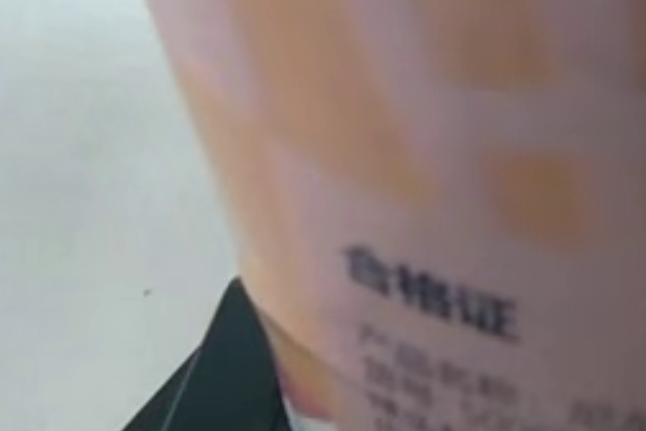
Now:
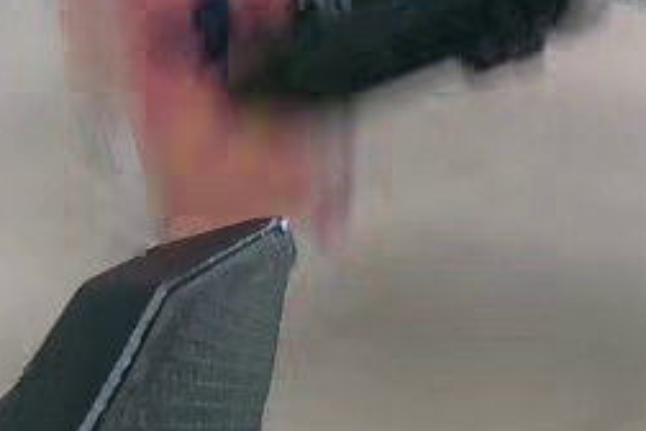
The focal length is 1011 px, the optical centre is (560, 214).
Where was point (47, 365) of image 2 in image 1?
on the gripper
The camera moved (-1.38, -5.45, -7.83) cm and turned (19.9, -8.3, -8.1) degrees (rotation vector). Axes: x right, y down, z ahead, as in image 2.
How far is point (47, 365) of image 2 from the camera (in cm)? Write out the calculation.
In image 1: it moves with the camera, so can't triangulate
Estimated depth ≈ 6.8 cm
